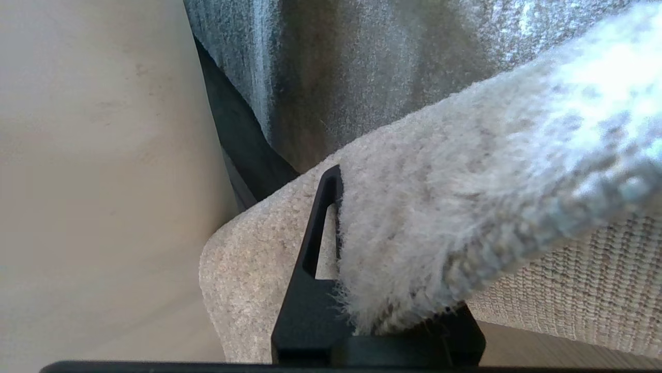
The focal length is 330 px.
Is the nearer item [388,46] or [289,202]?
[289,202]

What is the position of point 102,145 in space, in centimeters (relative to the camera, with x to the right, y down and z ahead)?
(-11.4, -2.1, 16.5)

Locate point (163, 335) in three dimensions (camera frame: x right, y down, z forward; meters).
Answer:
(-0.171, 0.150, 0.336)

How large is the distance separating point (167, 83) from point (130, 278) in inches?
6.35

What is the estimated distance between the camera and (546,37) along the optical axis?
146 millimetres

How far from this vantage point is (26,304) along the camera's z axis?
0.209 meters

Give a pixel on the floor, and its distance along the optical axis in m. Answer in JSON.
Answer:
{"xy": [93, 207], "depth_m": 0.187}

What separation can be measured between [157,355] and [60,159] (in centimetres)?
28.7

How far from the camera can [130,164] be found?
181 mm

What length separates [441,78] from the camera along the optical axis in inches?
7.95

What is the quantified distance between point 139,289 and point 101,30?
202 mm

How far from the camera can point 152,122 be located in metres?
0.171

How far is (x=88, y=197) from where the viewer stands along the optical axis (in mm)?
180

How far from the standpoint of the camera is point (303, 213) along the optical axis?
0.144 metres

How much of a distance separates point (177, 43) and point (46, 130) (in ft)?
0.226

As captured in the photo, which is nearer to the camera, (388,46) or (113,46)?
(113,46)

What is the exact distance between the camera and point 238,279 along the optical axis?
0.176 m

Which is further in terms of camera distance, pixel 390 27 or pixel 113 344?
pixel 113 344
